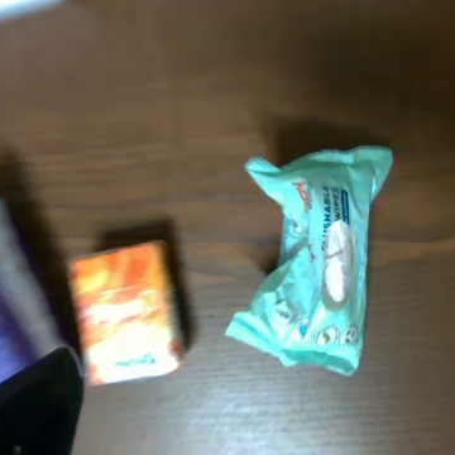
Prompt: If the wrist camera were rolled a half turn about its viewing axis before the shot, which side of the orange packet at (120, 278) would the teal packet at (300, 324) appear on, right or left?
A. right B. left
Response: B.

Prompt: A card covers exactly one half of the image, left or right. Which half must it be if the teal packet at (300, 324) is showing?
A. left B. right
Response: A.

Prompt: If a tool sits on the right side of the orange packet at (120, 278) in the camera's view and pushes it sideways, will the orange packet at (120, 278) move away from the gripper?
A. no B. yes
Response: B.

